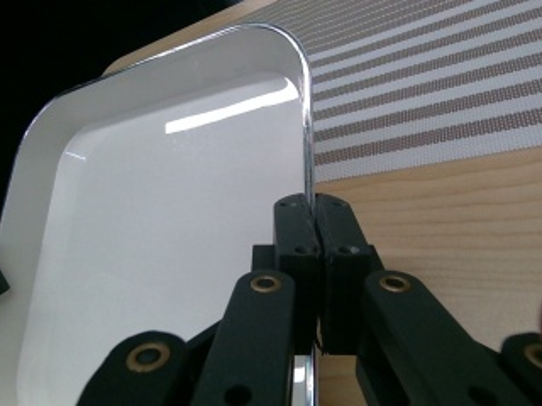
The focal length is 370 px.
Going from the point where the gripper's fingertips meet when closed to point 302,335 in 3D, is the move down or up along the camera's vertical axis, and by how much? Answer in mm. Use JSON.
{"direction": "down", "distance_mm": 22}

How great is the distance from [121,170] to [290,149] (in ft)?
0.30

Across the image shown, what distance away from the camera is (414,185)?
200 mm

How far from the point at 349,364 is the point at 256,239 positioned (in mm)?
81

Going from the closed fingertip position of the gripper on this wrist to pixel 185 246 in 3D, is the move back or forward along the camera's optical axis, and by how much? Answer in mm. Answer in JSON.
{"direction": "forward", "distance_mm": 34}

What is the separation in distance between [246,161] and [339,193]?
0.303 feet

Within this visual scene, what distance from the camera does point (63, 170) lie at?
193 millimetres

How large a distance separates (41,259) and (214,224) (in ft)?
0.33

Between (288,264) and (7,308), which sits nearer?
(288,264)

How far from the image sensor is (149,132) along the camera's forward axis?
184 millimetres

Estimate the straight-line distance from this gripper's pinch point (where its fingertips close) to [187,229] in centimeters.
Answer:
5.9

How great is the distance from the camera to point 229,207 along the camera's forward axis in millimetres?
141

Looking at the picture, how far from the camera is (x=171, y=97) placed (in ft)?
0.60

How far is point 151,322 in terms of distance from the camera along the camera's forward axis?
0.14 m

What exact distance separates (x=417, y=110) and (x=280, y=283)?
202 mm

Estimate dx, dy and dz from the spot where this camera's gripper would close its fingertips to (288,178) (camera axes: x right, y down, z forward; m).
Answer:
(-0.005, -0.015, 0.019)

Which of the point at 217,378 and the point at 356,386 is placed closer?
the point at 217,378

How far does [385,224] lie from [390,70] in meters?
0.13

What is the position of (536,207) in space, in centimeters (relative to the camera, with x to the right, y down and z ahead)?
(11.9, 0.2, 16.2)

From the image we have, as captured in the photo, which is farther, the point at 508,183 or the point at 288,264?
the point at 508,183

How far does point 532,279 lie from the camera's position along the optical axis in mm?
147

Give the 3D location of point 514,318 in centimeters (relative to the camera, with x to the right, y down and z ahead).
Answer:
(9.6, 4.6, 14.2)

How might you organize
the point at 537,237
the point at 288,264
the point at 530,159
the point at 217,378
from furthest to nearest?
1. the point at 530,159
2. the point at 537,237
3. the point at 288,264
4. the point at 217,378

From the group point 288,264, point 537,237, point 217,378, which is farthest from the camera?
point 537,237

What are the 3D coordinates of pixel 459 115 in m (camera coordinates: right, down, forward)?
(0.111, -0.051, 0.212)

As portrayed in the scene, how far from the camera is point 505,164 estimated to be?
0.594 ft

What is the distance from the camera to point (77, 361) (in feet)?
0.51
